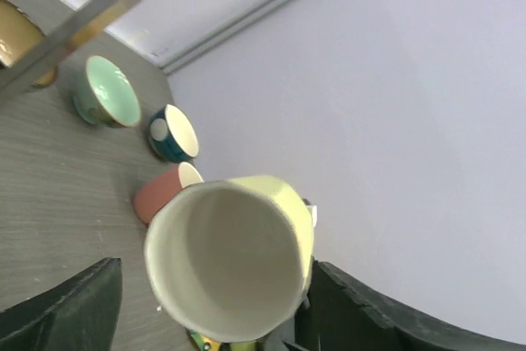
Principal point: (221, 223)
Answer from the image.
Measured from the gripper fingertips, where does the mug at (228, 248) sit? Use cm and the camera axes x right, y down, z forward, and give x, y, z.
[0.7, -0.4, 7.9]
